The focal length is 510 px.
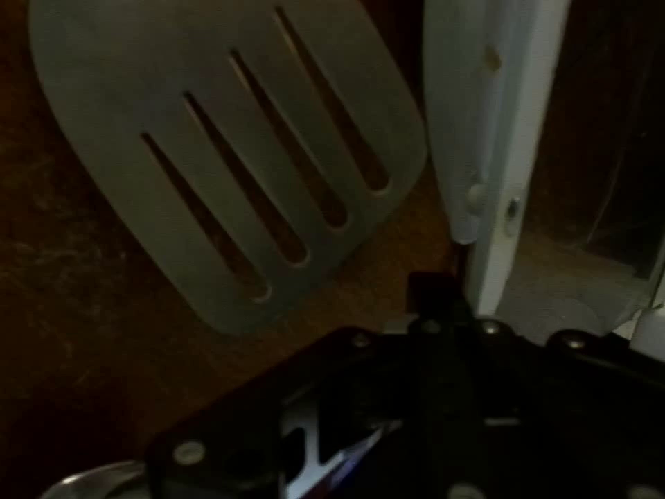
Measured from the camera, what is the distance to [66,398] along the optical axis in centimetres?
13.4

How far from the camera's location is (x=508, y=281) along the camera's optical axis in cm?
23.0

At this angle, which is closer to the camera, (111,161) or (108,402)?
(111,161)

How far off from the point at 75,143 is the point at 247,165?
36 mm

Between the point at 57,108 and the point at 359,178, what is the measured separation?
6.5 cm

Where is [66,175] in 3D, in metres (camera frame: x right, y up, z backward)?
(-0.059, 0.016, -0.114)

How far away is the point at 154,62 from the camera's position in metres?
0.106

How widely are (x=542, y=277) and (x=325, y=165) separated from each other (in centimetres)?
16.8

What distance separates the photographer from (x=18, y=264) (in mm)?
115

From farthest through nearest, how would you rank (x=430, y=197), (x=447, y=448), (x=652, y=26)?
(x=652, y=26), (x=430, y=197), (x=447, y=448)

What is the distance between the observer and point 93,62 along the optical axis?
0.339 ft

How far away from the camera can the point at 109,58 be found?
10.4 cm

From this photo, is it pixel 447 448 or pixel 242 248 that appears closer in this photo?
pixel 447 448

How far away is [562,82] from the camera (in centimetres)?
19.8

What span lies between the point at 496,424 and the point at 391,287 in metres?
0.096

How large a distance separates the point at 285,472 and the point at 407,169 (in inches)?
2.77

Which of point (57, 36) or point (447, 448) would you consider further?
point (57, 36)

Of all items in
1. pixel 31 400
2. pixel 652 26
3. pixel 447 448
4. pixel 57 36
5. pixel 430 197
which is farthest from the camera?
pixel 652 26

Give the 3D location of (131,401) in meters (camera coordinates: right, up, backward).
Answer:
(-0.057, -0.043, -0.145)

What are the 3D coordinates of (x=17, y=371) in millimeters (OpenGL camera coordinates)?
(-76, -29, -124)

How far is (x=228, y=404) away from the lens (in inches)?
3.82

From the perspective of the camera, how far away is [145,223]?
11.4 centimetres

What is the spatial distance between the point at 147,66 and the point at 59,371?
0.260ft
